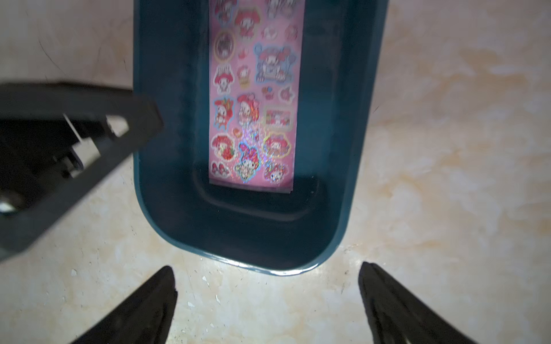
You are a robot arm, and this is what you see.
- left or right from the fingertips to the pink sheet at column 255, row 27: left
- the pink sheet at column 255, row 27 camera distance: 17.2 cm
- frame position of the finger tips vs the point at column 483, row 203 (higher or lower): lower
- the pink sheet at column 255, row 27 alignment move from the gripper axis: 1.3 cm to the left, then 11.3 cm up
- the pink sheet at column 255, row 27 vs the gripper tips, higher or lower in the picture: higher
